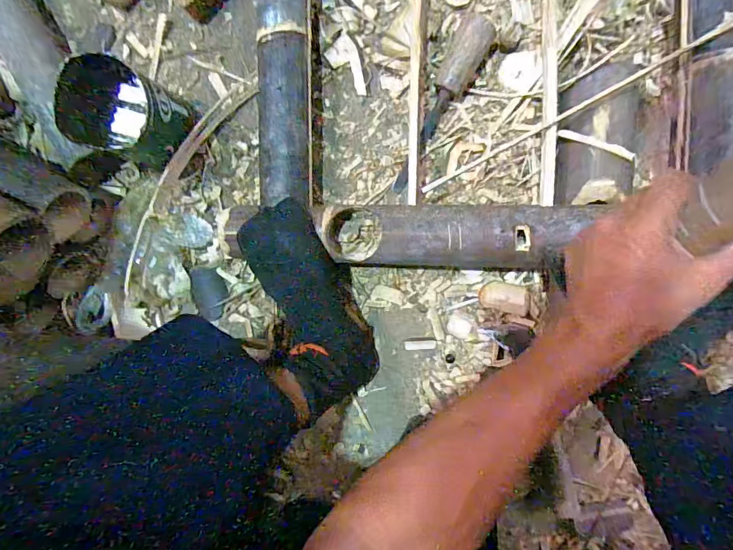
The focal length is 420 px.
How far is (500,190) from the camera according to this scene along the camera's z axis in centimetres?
51.3

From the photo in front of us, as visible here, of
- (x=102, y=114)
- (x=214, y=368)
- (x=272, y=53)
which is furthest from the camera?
(x=102, y=114)

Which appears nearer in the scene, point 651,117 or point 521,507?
point 651,117

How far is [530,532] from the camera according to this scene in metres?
0.540

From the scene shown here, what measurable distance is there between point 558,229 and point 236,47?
43.4cm

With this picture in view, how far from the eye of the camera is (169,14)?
0.516 m

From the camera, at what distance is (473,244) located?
43.7cm

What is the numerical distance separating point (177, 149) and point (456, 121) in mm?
336

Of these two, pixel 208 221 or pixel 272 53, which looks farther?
pixel 208 221

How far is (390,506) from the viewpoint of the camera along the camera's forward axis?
0.888 ft

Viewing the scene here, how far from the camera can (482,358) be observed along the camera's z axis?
0.534 m

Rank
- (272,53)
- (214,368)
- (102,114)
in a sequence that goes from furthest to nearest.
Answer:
(102,114)
(272,53)
(214,368)

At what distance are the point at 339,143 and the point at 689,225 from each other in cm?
37.4

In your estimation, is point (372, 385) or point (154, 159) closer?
point (154, 159)

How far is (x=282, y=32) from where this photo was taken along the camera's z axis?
448mm

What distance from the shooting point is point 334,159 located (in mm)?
528

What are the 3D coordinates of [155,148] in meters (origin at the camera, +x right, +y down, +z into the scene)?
(-0.239, -0.143, 0.475)

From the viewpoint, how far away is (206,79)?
0.523 m

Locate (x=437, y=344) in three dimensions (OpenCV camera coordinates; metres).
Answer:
(0.092, 0.089, 0.541)

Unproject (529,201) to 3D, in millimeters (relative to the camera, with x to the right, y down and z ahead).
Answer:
(197, -89, 508)

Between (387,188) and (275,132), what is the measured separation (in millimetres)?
149

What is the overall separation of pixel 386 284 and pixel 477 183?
0.556 feet

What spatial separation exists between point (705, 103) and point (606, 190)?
113 mm
